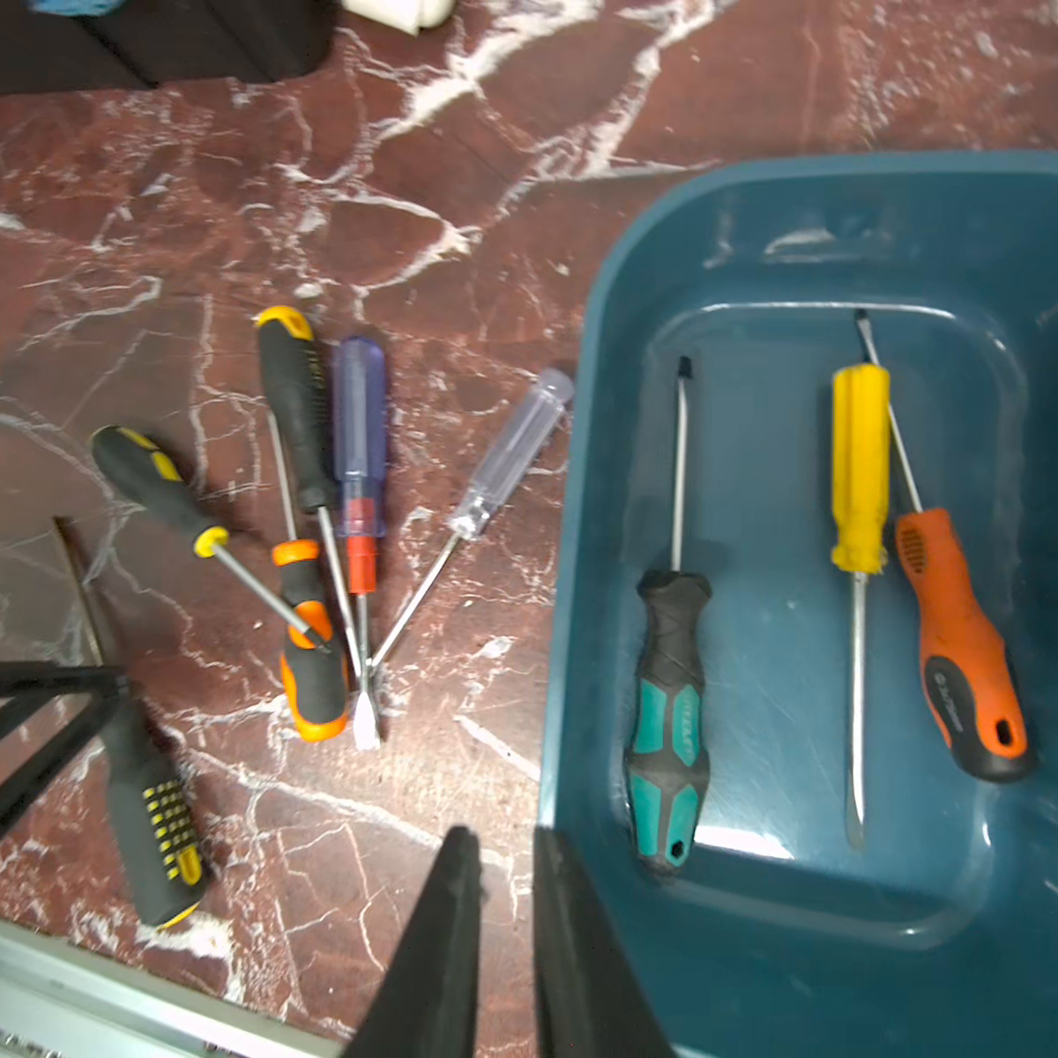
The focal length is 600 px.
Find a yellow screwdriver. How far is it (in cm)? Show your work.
Pixel: (858, 383)
Edge pixels: (860, 364), (860, 848)
Span in the image = 848 - 364 = 484 px
Actual span: about 16.0 cm
Distance = focal length * actual span / span in the image = 600 * 16.0 / 484 = 19.8 cm
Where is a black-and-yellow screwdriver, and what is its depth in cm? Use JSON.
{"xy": [135, 465], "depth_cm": 27.2}
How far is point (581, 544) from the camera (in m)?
0.18
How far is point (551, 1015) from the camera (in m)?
0.07
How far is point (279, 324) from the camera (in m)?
0.26
